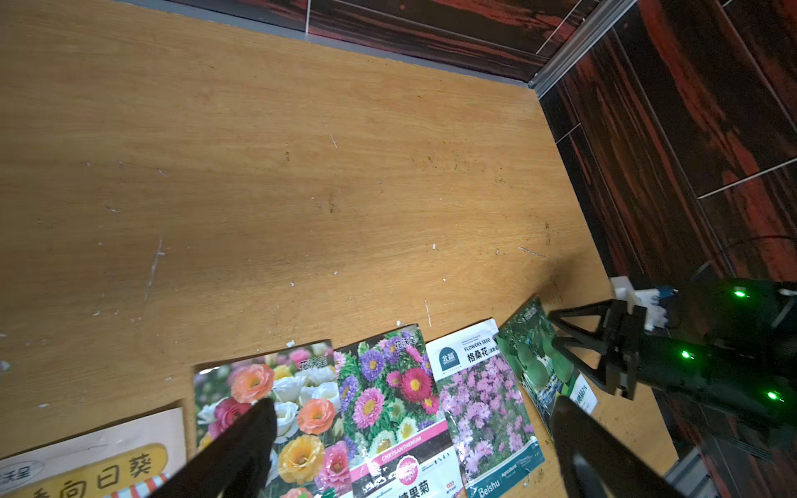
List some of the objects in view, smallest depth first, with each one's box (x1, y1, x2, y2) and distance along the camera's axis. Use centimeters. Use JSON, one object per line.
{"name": "colorful flower seed packet", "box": [194, 341, 352, 498], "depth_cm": 26.0}
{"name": "colorful flower seed packet", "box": [334, 325, 463, 498], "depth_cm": 29.3}
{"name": "colorful flower seed packet", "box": [428, 319, 544, 498], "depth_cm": 33.5}

